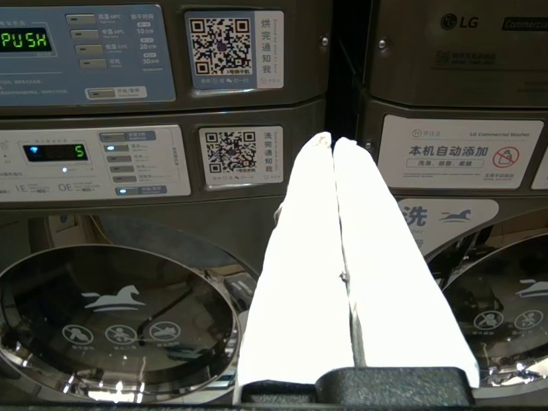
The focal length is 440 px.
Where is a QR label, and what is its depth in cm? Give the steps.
Location: (220, 35)
Edges: (191, 47), (251, 46)
Apparent size = √((251 − 191)² + (47 − 46)²) = 60 px
Physical size ≈ 6.3 cm
Distance from the camera = focal length × physical size ÷ apparent size = 440 × 6.3 ÷ 60 = 46.2 cm
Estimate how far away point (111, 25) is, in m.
0.431
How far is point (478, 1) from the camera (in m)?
0.443
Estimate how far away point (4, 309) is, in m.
0.727
